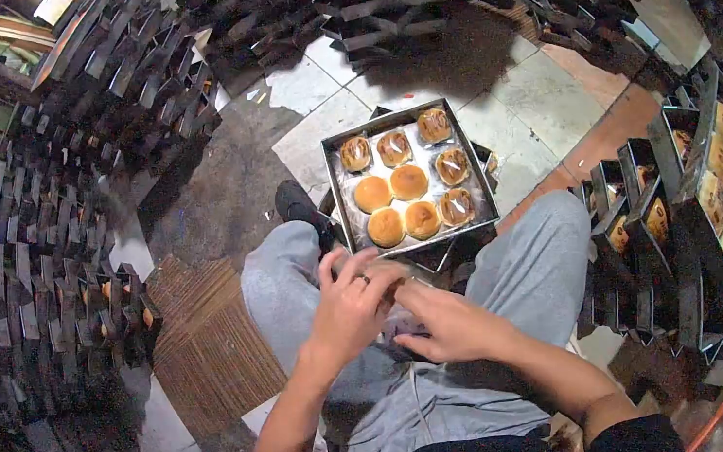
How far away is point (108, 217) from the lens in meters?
1.265

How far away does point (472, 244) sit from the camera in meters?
0.919

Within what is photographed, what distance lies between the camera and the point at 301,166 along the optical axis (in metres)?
1.111

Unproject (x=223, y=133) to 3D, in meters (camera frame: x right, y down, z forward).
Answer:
(-0.639, -0.430, 1.235)

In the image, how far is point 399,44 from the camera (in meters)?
1.069

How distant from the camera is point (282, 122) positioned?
1168 millimetres

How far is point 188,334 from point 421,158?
1.215 metres

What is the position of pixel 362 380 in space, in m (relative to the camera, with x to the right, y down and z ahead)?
(0.002, 0.266, 0.468)

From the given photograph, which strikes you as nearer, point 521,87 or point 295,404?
point 295,404

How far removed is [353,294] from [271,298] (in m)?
0.204

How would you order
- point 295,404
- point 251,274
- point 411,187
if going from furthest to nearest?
point 411,187 > point 251,274 > point 295,404

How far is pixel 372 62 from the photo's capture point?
1.095 meters

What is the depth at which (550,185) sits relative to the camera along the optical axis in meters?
0.865

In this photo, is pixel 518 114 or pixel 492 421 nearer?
pixel 492 421

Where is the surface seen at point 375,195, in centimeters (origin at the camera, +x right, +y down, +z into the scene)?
(4.2, -8.8, 86.2)

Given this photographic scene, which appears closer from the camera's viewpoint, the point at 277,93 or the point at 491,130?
the point at 491,130

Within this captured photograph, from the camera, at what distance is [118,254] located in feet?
4.096

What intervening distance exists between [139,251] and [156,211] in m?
0.240

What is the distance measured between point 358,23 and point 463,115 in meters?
0.607

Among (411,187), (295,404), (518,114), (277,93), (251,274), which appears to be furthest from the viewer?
(277,93)

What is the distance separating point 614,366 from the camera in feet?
2.161

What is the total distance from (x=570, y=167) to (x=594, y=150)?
149 millimetres

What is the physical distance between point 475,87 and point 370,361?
1.049m
